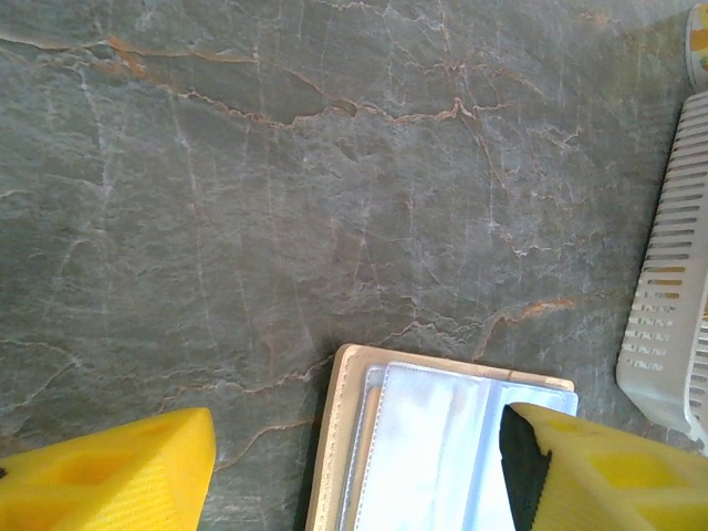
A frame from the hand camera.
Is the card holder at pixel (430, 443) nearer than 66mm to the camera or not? no
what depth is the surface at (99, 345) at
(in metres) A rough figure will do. about 0.10m
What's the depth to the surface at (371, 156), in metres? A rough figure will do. about 0.15m
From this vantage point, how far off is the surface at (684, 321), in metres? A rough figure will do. about 0.26m
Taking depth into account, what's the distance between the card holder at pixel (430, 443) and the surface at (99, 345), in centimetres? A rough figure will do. about 11cm
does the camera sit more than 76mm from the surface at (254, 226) yes
